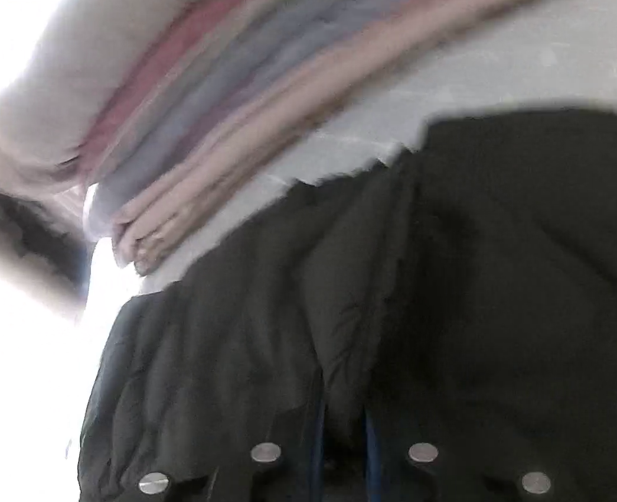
The distance from the camera to point <82, 93> is 44 cm.
Relative to the camera, point <477, 274> sits at a depth of 14 cm.
As the crow flies, point <557, 67> to point <479, 343> is 25 cm.
Straight-line distance, point <155, 132> to point <33, 262>: 181 cm.
In camera coordinates, point <155, 132> has a depth of 53 cm.
